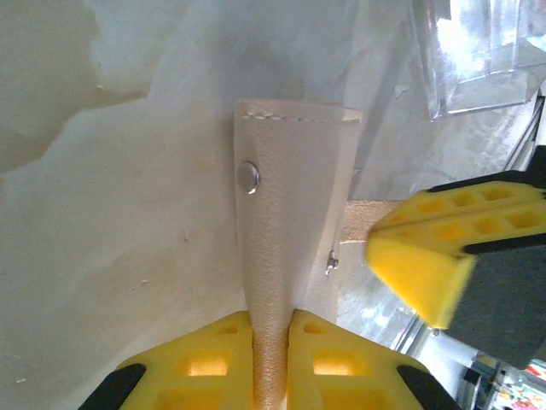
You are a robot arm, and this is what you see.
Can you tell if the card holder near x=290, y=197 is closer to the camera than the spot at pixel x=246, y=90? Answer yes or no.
yes
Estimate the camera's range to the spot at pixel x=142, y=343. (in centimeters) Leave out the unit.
9.5
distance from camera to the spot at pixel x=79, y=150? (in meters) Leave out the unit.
0.071
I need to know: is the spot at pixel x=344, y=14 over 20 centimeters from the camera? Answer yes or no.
no
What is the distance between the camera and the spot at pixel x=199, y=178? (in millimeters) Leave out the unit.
95
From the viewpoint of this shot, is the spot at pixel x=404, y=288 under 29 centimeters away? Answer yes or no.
yes
